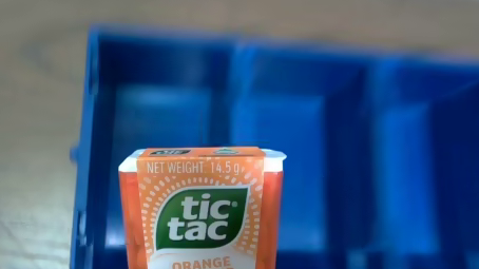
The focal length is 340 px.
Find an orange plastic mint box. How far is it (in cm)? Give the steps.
Position in the image: (198, 191)
Opposite edges: (128, 250), (275, 250)
Size in pixels = 275 − 128 = 147 px
Actual size ≈ 3.5 cm
Distance = focal length × actual size ÷ size in pixels = 340 × 3.5 ÷ 147 = 8.1 cm
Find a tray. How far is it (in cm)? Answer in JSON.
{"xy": [433, 142], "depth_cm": 29.2}
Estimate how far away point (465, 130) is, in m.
0.261
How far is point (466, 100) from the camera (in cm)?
26.0
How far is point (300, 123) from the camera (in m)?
0.299
